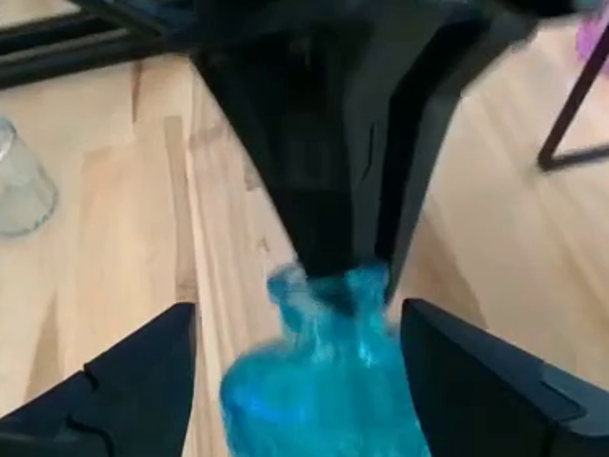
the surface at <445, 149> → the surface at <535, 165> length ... 63 millimetres
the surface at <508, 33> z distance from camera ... 127 millimetres
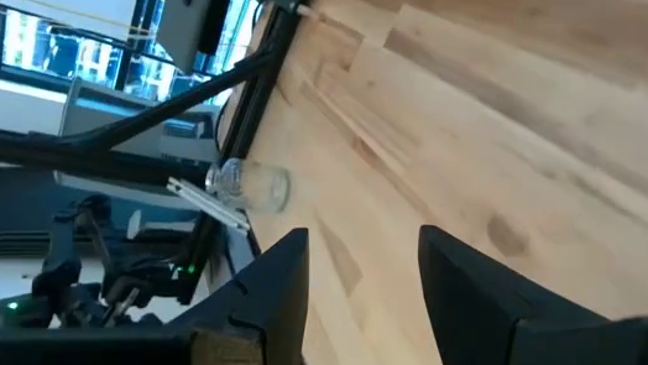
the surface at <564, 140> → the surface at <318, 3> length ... 400 millimetres
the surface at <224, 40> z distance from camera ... 906 millimetres
